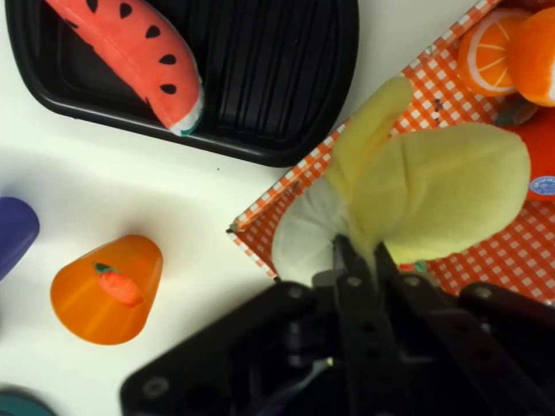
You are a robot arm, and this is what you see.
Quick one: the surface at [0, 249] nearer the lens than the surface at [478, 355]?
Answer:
No.
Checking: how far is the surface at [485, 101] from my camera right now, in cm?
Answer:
32.3
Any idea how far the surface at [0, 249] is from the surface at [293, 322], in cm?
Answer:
31.9
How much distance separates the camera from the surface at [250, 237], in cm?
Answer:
29.0
